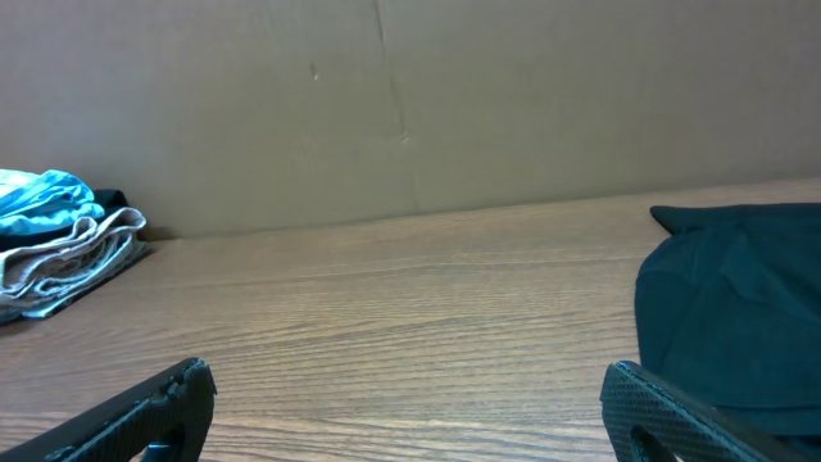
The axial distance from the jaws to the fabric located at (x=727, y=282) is 237 millimeters.
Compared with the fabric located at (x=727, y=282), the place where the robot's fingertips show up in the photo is lower.
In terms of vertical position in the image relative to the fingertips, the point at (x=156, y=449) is further down.
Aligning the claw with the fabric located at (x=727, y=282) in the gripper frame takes 278 millimeters to the right and 120 millimeters down.
